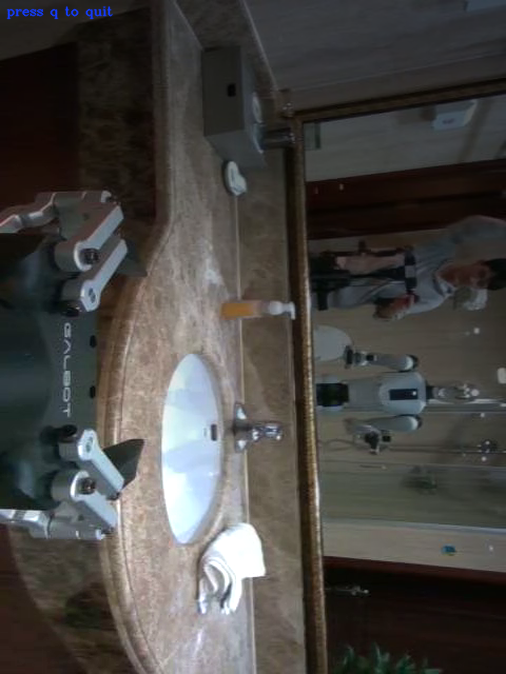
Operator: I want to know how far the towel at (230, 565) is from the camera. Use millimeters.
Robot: 690 mm
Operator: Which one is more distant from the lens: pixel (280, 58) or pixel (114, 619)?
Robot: pixel (280, 58)
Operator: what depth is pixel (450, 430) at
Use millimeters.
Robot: 2750 mm
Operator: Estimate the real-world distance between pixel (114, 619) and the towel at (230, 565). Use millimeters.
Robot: 224 mm
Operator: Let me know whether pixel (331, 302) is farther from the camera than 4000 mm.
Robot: no
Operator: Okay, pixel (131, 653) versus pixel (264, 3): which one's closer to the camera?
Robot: pixel (131, 653)
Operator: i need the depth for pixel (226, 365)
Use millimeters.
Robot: 839 mm
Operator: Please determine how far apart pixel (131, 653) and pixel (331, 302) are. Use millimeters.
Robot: 1567 mm
